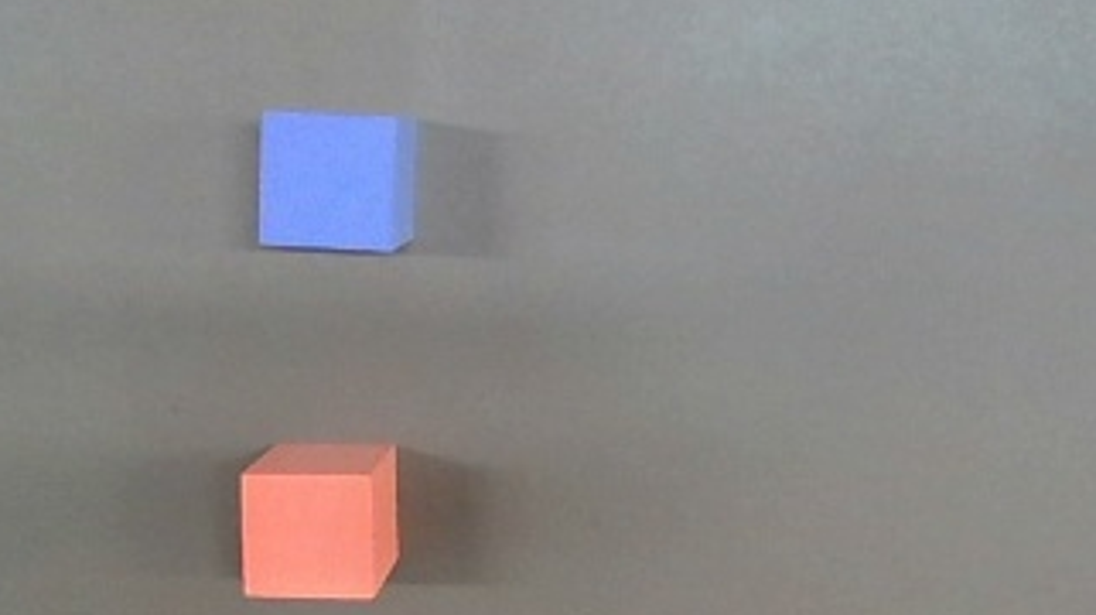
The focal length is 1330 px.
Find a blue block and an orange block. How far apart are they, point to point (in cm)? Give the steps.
Blue block: pixel (332, 169), depth ≈ 59.6 cm
Orange block: pixel (319, 503), depth ≈ 62.0 cm
Difference across the image ≈ 15.5 cm
Depth difference = 62.0 − 59.6 = 2.4 cm
Total distance = √(difference across the image² + depth difference²) = √(15.5² + 2.4²) = 15.7 cm
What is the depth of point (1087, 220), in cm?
64.8
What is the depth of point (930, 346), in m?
0.66
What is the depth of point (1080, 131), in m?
0.64
